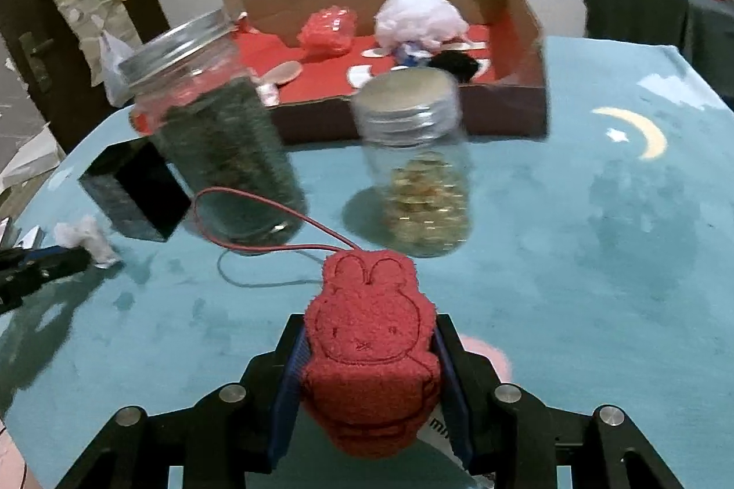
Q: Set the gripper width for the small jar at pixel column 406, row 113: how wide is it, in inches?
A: 1.5 in.
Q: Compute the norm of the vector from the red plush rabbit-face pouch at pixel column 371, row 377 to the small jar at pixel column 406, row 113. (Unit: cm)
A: 8.2 cm.
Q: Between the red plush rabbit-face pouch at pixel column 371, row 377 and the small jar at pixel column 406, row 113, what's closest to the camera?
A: The red plush rabbit-face pouch.
